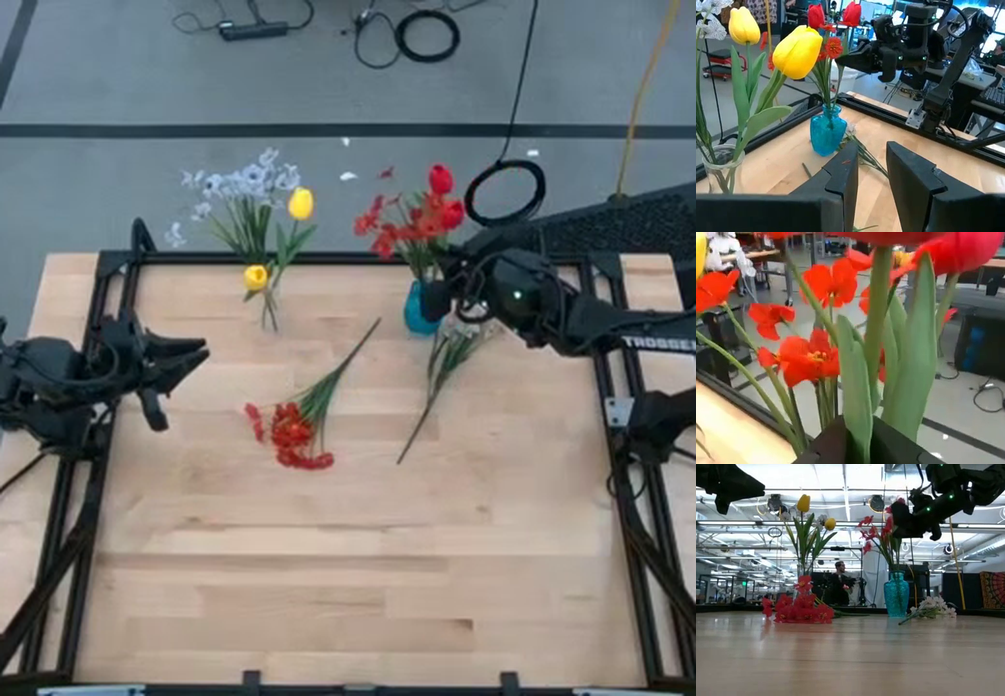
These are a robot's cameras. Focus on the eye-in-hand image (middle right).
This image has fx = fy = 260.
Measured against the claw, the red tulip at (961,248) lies right.
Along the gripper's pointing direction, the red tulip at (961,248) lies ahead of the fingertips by 1.8 centimetres.
